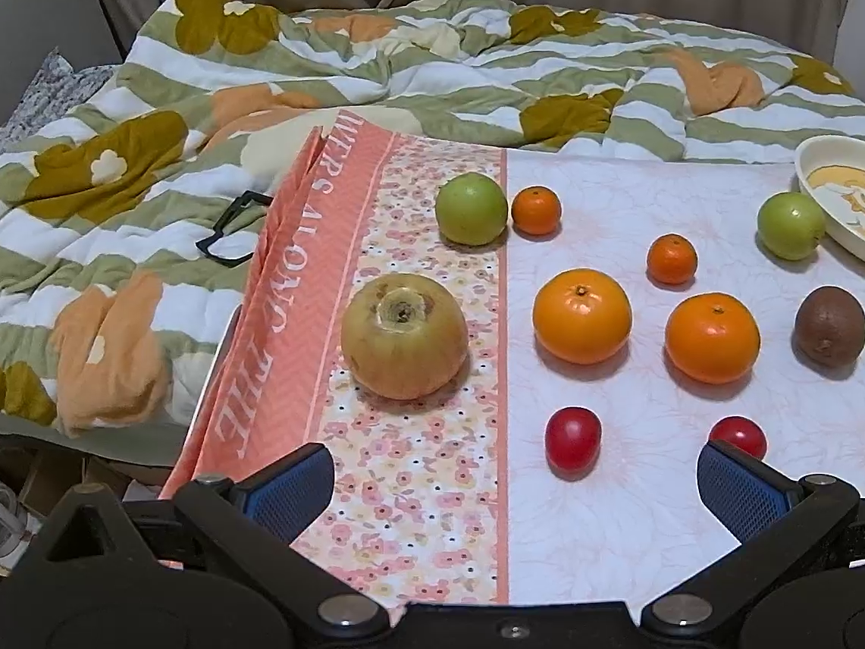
- If someone looked at this image through the back of the sheet, on which side of the pear seen at (403, 335) would they see the tomatoes seen at (573, 440), left or right?
- Left
- Would the centre of the photo get closer to the tomatoes seen at (573, 440) if the tomatoes seen at (573, 440) were nudged slightly rightward?
- No
